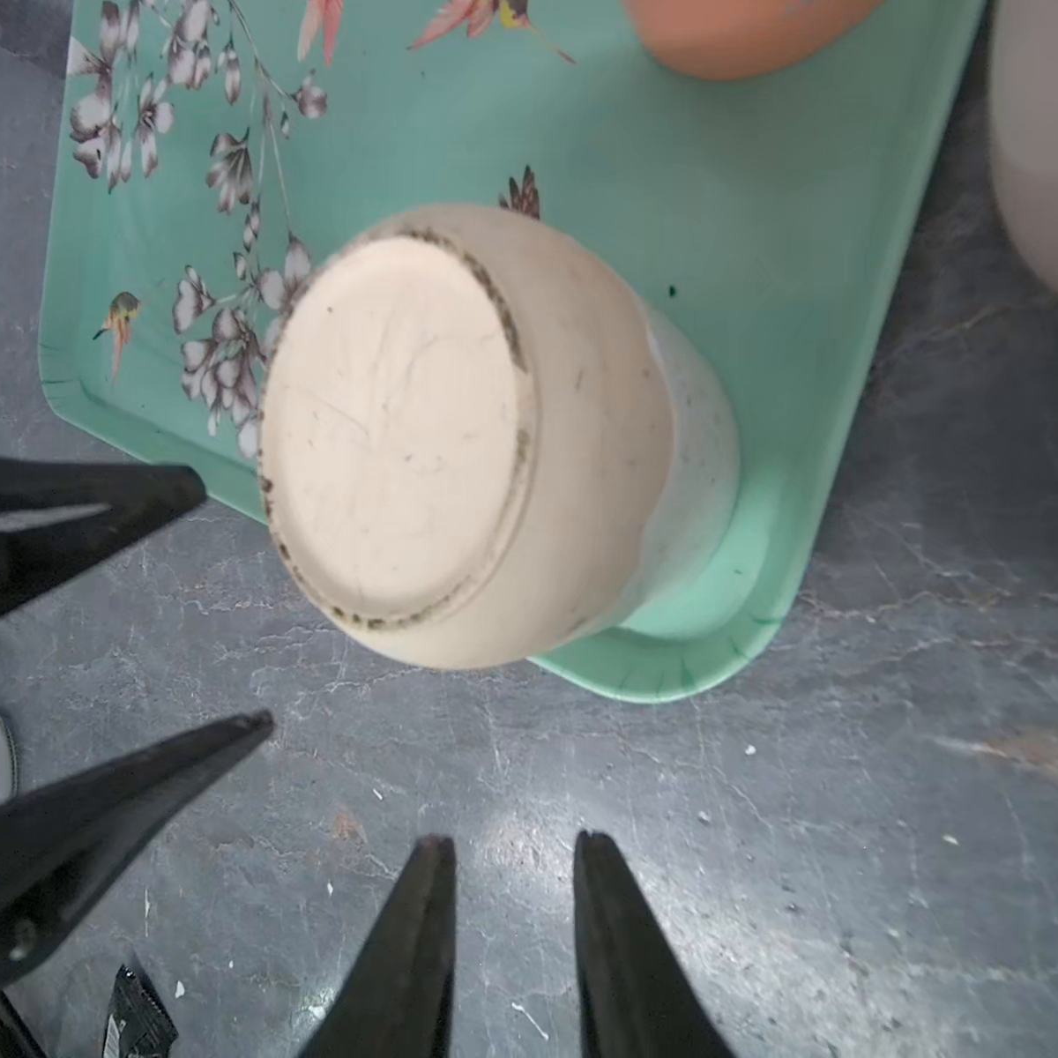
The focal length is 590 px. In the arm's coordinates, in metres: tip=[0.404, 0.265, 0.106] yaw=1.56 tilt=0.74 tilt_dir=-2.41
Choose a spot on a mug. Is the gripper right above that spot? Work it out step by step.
Mug: pixel (443, 439)
Going straight down, the gripper lands at: (684, 729)
Error right in the image ≈ -0.011 m
Error up in the image ≈ 0.064 m
Image right, in the arm's axes = (cos(yaw), sin(yaw)) = (cos(1.56), sin(1.56)) = (0.011, 1.000)
Image up, in the arm's axes = (-sin(yaw), cos(yaw)) = (-1.000, 0.011)
Move = error right · image right + error up · image up = -0.011 · (0.011, 1.000) + 0.064 · (-1.000, 0.011) = (-0.064, -0.010) m
Goal = tip + move = (0.404, 0.265) + (-0.064, -0.010) = (0.340, 0.255) m
Length of the move = √((-0.064)² + (-0.010)²) = 0.065 m
Lined up (within 0.02 m)? 0.065 ≥ 0.02, so no
